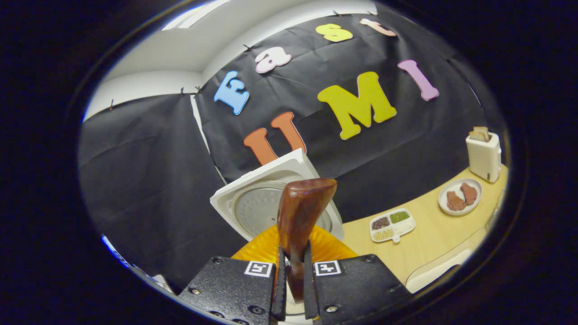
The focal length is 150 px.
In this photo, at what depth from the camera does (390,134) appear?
1.922ft

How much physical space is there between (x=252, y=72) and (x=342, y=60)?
1.767 feet

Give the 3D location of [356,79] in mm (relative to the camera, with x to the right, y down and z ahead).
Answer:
(329, -485, 548)

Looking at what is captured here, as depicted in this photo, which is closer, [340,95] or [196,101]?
[340,95]

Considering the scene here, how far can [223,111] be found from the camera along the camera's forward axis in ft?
2.685

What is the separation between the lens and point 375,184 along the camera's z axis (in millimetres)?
652

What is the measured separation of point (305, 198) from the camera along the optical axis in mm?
71

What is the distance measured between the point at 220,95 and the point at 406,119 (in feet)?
3.752

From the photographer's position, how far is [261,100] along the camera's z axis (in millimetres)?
727

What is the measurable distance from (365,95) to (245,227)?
765 millimetres

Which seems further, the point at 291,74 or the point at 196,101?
the point at 196,101

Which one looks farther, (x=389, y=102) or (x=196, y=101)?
(x=196, y=101)

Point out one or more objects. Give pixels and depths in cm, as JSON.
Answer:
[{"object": "wooden spoon", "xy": [301, 215], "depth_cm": 7.4}]

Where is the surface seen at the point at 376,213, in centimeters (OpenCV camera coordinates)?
(47.6, 30.4, 66.8)

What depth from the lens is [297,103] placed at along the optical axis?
66.8cm

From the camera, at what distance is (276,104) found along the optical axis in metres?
0.701

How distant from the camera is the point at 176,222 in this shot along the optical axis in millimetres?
549

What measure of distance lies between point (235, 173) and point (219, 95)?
0.626 m
